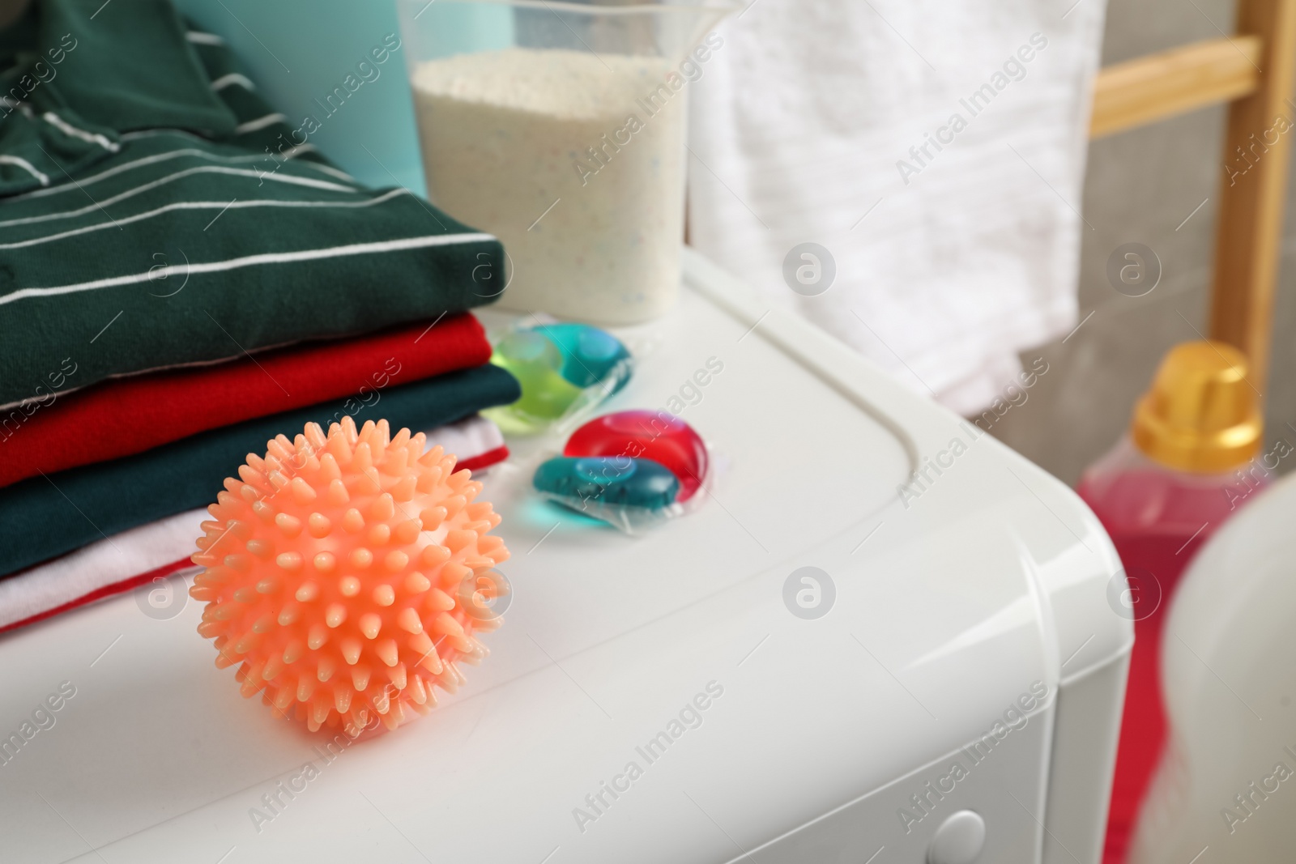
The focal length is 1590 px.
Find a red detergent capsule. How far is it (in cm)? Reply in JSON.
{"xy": [645, 443], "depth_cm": 41.9}
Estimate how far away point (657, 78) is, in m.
0.465
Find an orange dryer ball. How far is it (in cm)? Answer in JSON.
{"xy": [347, 576], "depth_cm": 33.1}
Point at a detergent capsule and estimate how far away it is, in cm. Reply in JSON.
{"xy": [611, 488], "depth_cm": 40.2}
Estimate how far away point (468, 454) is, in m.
0.423
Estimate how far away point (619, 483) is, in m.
0.402
